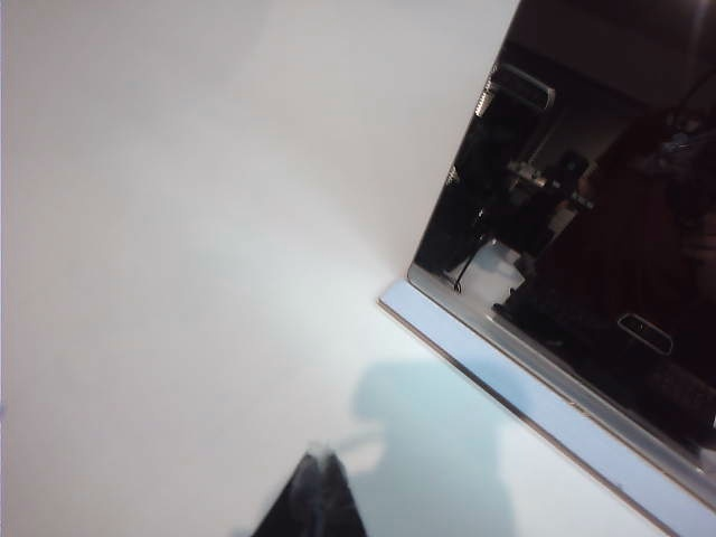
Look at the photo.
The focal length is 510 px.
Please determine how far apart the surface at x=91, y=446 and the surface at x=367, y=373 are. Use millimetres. 159 mm.
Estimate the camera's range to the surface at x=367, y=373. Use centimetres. 28.2 cm.
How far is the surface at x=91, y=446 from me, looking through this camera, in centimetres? 28.4 cm.
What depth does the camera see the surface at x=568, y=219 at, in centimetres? 23.0 cm.
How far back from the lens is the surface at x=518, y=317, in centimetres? 26.4 cm.
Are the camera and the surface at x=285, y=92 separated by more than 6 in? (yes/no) Yes.
